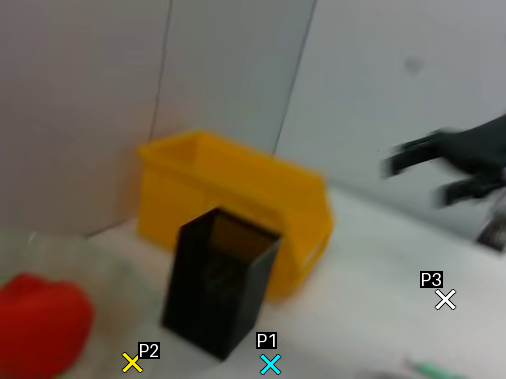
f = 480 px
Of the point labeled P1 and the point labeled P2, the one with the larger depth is the point labeled P1.
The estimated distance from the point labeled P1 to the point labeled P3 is 31 cm.
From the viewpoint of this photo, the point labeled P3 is 64 cm away.
